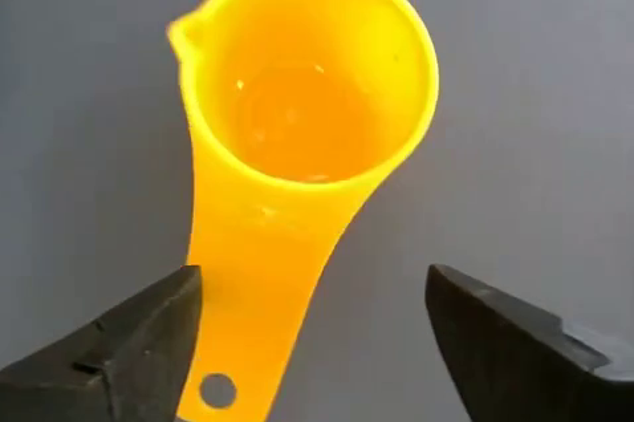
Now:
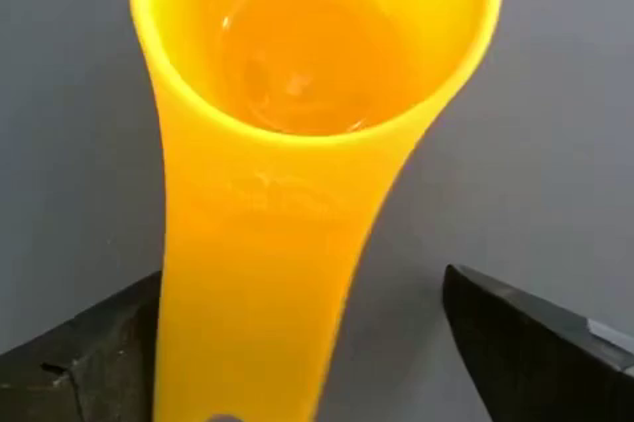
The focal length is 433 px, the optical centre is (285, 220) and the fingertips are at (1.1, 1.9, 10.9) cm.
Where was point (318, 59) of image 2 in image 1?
[312, 116]
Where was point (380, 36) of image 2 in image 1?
[358, 108]
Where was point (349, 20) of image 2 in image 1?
[338, 92]
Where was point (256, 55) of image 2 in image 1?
[263, 113]
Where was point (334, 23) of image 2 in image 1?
[327, 92]
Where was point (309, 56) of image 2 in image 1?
[305, 114]
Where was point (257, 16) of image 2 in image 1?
[267, 83]
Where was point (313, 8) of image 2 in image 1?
[313, 79]
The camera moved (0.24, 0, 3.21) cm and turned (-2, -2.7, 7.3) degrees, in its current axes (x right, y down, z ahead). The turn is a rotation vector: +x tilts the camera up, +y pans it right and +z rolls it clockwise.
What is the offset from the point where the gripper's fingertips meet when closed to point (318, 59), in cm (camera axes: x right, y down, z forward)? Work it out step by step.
Match in image 1: (312, 116)
Lens distortion: small
Without the rotation = (312, 116) rotated by (2, 2.7, -7.3) degrees = (318, 96)
Parallax in y = 96 - 59 = 37 px
Pixels from centre = 96 - 220 = -124 px
Depth = (focal length × move down - pixels from centre × move ahead) / parallax = (433 × 0 - (-124) × 3.21) / 37 = (0 - (-398.04)) / 37 = 398.04 / 37 = 10.8 cm
Right of the camera = (x - centre x) × depth / focal length = (318 - 285) × 10.8 / 433 = 0.8 cm
Down from the camera = (y - centre y) × depth / focal length = (59 - 220) × 10.8 / 433 = -4.0 cm
Offset = (right, down, depth) - fingertips = (0.8, -4.0, 10.8) - (1.1, 1.9, 10.9) = (-0.3, -5.9, -0.1) cm
Would the fingertips close on that exact spot? no
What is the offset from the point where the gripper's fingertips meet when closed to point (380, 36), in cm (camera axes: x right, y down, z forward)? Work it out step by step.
Match in image 1: (358, 108)
Lens distortion: small
Without the rotation = (358, 108) rotated by (2, 2.7, -7.3) degrees = (364, 81)
Parallax in y = 81 - 36 = 45 px
Pixels from centre = 81 - 220 = -139 px
Depth = (focal length × move down - pixels from centre × move ahead) / parallax = (433 × 0 - (-139) × 3.21) / 45 = (0 - (-446.19)) / 45 = 446.19 / 45 = 9.9 cm
Right of the camera = (x - centre x) × depth / focal length = (380 - 285) × 9.9 / 433 = 2.2 cm
Down from the camera = (y - centre y) × depth / focal length = (36 - 220) × 9.9 / 433 = -4.2 cm
Offset = (right, down, depth) - fingertips = (2.2, -4.2, 9.9) - (1.1, 1.9, 10.9) = (1.1, -6.1, -1.0) cm
Would the fingertips close on that exact spot? no
